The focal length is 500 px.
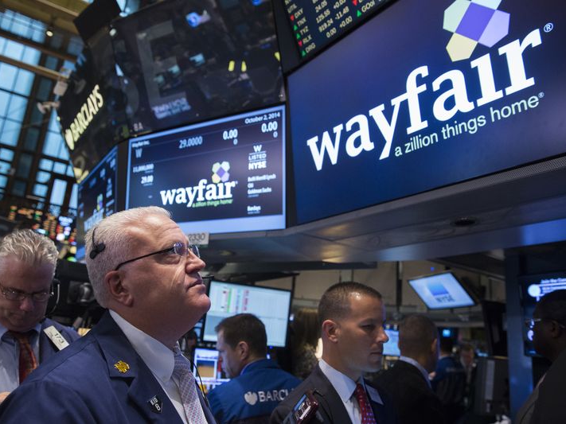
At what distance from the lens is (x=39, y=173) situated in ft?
67.6

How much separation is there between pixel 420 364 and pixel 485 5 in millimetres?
2213

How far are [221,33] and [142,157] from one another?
1148 mm

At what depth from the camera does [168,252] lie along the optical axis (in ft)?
4.34

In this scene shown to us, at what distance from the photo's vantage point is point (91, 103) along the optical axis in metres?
4.81

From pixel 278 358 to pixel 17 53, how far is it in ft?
66.8

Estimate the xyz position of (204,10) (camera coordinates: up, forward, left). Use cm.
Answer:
(146, 362, 57)

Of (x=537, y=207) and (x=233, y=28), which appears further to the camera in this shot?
(x=233, y=28)

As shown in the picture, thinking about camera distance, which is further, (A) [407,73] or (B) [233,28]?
(B) [233,28]

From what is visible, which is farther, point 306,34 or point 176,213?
point 176,213

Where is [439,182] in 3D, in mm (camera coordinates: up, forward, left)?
(131, 2240, -698)

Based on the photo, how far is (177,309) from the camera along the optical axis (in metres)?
1.28

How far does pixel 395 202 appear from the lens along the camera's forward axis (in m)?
2.44

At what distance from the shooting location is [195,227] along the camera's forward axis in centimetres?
352

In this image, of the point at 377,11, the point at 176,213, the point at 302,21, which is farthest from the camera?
the point at 176,213

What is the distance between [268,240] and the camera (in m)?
3.31

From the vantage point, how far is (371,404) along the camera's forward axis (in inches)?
82.0

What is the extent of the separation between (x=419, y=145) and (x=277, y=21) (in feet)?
4.87

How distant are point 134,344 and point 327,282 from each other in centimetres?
1290

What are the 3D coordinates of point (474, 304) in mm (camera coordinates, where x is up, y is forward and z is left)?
(-943, 5138, -1959)

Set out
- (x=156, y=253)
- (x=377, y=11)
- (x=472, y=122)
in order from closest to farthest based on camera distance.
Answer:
(x=156, y=253)
(x=472, y=122)
(x=377, y=11)

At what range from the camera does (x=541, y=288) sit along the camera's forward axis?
12.2 feet

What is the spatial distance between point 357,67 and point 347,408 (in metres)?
1.70
